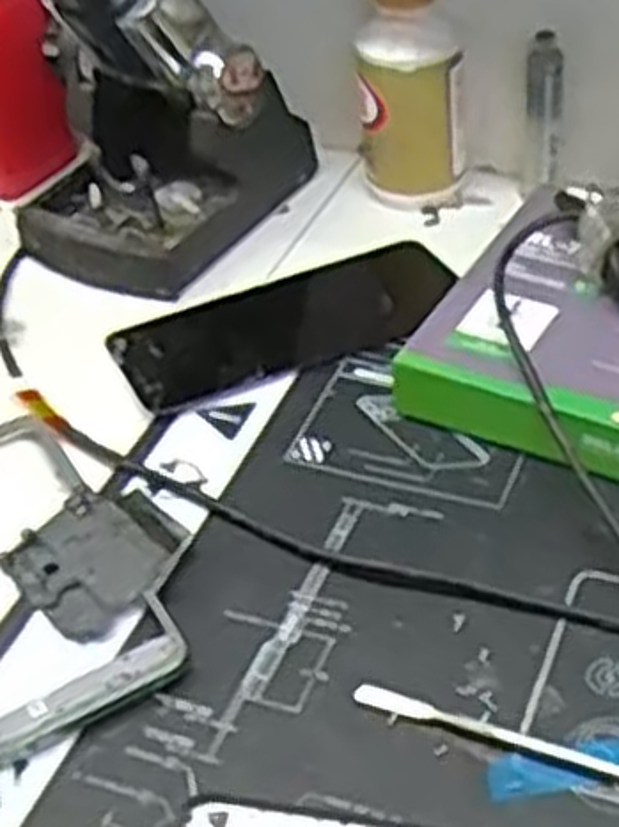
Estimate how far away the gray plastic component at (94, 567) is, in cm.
47.8
